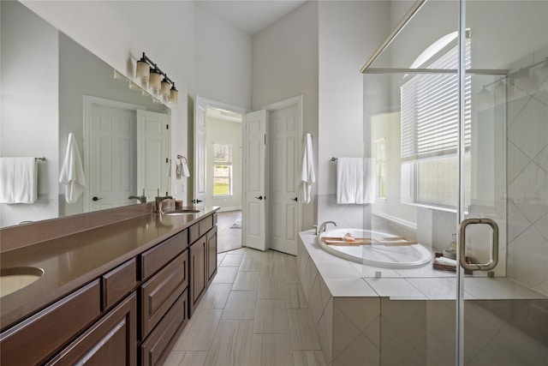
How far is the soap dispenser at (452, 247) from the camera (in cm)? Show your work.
Edges: (452, 233), (450, 258)
Real size ≈ 14.0 cm
Size in pixels = √((452 - 450)² + (258 - 233)²) = 25 px
Focal length ≈ 230 px
Depth = focal length × real size / size in pixels = 230 × 14.0 / 25 = 128.8 cm
